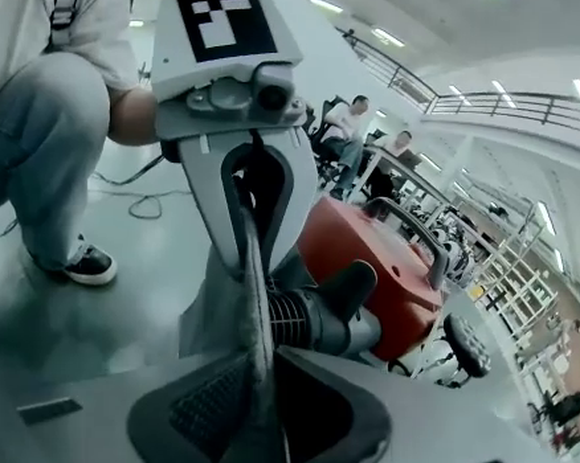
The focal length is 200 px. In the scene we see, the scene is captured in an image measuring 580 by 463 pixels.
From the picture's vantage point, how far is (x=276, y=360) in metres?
0.09

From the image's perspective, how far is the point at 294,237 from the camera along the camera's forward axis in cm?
13.9

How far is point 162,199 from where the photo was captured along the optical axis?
747mm

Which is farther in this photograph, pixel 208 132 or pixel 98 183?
pixel 98 183

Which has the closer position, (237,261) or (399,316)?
(237,261)

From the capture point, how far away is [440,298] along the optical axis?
0.656 feet

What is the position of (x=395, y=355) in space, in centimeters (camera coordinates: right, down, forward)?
(10.9, 12.2, 17.1)

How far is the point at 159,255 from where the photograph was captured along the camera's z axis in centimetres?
52.8

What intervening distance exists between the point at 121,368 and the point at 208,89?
0.48 metres

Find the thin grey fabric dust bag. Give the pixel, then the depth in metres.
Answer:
(253, 294), 0.110 metres

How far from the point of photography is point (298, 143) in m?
0.14

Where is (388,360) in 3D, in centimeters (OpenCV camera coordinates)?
(10.3, 12.8, 17.2)

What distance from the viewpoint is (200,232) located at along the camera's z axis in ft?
2.30

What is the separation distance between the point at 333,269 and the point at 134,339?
44.4 centimetres

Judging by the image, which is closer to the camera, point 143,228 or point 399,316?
point 399,316

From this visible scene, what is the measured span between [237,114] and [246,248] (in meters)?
0.09

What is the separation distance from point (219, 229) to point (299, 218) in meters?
0.06

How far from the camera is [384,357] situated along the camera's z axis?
171 millimetres
